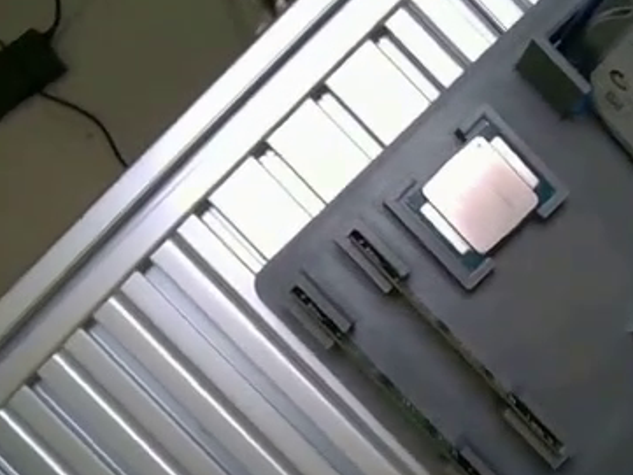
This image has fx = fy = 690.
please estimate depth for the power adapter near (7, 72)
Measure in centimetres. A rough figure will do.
118 centimetres.
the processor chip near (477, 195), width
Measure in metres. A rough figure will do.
0.05 metres.
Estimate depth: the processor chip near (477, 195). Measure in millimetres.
312 millimetres.
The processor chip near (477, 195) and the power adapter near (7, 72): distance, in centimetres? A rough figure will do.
117 centimetres.
